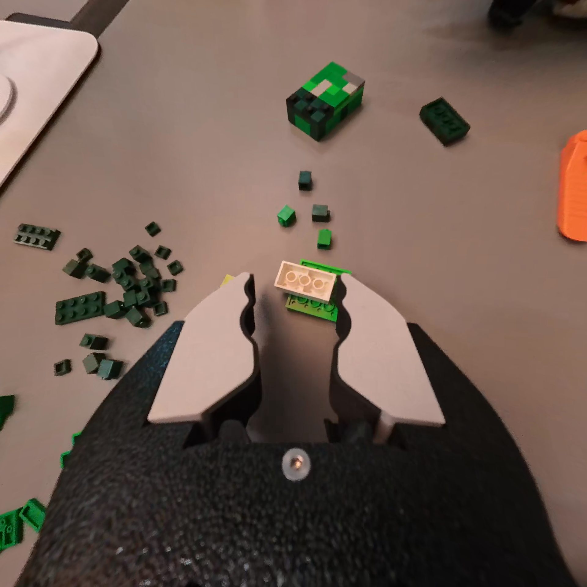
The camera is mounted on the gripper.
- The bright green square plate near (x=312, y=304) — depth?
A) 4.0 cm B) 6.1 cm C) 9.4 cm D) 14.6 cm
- D)
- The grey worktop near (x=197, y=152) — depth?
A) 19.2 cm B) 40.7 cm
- A)
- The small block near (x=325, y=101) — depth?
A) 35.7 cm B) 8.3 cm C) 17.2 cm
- C)
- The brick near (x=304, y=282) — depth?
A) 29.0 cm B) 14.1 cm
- B)
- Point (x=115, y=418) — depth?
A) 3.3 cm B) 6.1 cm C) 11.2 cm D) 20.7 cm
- B)
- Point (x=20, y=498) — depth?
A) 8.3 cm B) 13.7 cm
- B)
